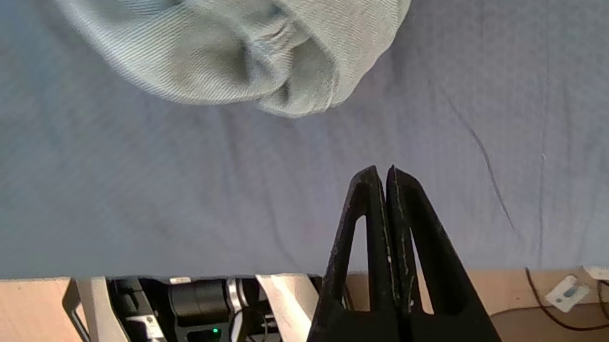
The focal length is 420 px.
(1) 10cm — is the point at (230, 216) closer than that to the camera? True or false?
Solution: False
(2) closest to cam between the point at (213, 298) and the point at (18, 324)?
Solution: point at (213, 298)
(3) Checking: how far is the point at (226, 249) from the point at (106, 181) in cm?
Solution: 11.4
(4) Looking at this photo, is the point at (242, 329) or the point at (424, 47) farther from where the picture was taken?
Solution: point at (242, 329)
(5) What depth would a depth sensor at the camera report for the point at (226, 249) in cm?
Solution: 37.8
